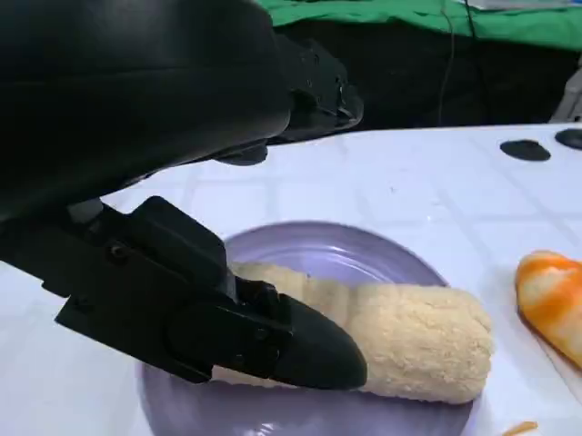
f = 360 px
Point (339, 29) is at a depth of 70.9cm.
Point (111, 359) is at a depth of 23.1cm.
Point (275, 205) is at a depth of 36.6cm.
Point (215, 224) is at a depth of 34.3cm.
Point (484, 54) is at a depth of 70.7cm.
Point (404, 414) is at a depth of 19.4cm.
